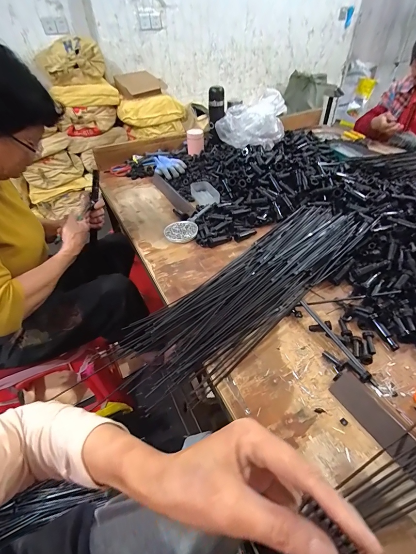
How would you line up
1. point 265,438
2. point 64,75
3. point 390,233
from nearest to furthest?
1. point 265,438
2. point 390,233
3. point 64,75

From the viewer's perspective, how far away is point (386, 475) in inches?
12.84

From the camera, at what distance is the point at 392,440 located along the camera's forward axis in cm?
34.8

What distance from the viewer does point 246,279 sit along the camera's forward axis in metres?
0.560

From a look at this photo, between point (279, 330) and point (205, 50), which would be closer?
point (279, 330)

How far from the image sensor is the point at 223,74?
2284 millimetres

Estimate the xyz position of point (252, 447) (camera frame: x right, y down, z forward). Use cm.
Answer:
(3.1, 11.6, 18.9)

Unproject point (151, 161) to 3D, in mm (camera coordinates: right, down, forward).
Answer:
(-221, -450, 1071)

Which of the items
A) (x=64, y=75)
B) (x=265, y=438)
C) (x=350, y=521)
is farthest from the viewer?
(x=64, y=75)

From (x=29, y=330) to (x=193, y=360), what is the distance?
46.0cm

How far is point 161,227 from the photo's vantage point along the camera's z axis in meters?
0.760

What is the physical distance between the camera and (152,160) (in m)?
1.067

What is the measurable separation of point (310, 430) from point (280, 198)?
59.4 cm

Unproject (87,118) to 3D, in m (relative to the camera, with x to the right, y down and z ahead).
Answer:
(-0.823, -1.082, 1.887)

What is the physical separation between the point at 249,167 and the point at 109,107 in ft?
4.825

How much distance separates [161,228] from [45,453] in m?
0.567

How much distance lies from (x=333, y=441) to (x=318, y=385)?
0.077 m

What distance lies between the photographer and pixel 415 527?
11.98 inches

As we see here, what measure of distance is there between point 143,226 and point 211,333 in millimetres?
420

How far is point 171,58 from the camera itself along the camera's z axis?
213.0cm

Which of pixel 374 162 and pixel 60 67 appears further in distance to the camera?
pixel 60 67

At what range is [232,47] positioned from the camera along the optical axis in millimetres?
2239

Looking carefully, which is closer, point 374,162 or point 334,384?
point 334,384
